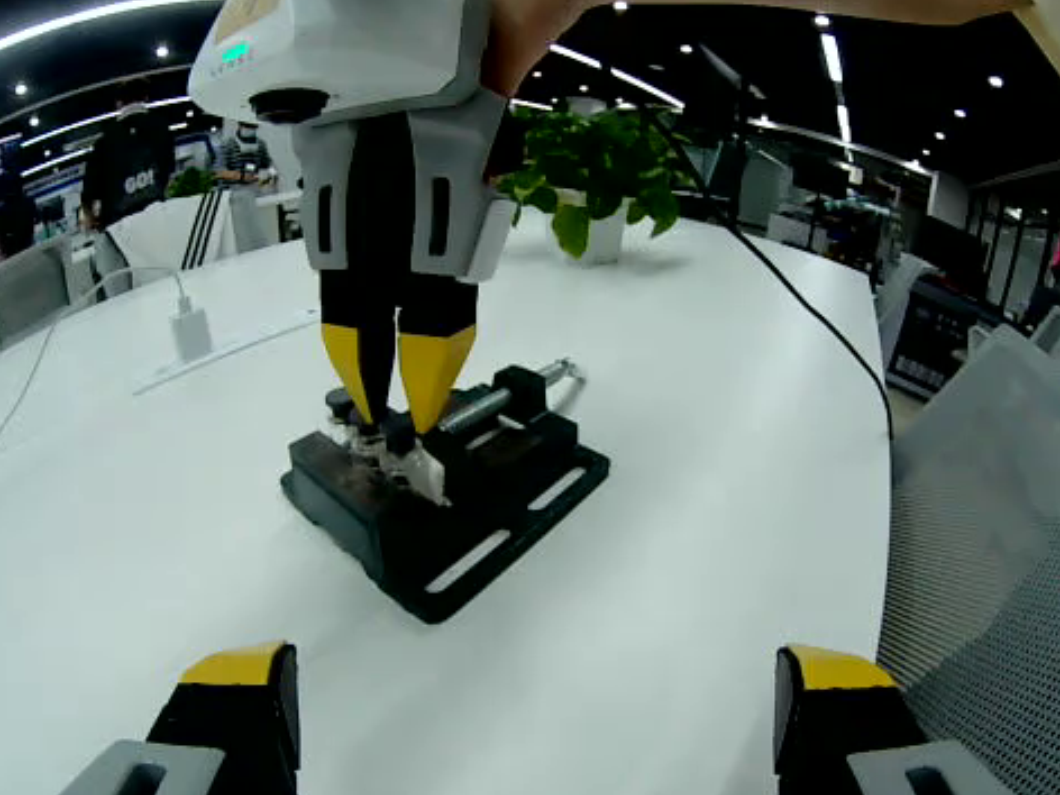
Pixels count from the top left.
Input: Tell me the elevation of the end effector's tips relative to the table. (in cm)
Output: 5.7 cm
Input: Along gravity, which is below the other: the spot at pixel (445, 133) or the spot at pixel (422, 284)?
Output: The spot at pixel (422, 284)
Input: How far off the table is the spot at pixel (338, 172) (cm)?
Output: 16.9 cm
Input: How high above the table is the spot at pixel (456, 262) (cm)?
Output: 13.7 cm
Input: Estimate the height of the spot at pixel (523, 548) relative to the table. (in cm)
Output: 0.0 cm
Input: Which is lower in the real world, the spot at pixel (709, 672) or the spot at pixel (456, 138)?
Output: The spot at pixel (709, 672)
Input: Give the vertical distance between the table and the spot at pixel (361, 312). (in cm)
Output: 11.5 cm
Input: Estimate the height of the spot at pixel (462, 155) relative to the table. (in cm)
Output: 17.3 cm
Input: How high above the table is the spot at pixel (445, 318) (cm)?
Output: 11.7 cm
